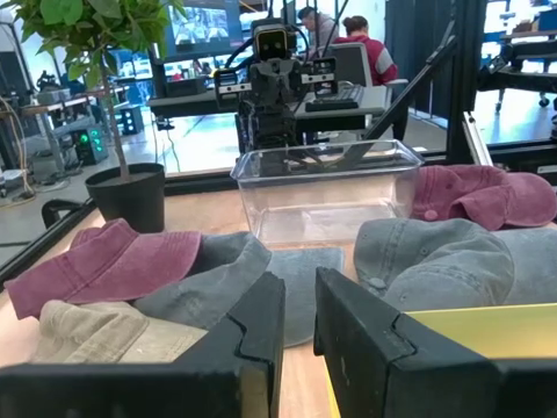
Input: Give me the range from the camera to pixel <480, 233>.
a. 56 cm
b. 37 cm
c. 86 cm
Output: b
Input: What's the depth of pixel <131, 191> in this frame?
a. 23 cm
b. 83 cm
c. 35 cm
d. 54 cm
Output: d
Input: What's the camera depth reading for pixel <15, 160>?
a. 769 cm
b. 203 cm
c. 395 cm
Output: c
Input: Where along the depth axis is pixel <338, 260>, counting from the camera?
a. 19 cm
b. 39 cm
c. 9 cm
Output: b
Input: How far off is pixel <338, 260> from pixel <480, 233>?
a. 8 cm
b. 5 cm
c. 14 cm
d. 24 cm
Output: c
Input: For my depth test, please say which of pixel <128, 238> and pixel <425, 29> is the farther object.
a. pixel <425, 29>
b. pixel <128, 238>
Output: a
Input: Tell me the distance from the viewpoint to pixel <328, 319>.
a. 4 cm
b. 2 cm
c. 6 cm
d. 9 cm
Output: d
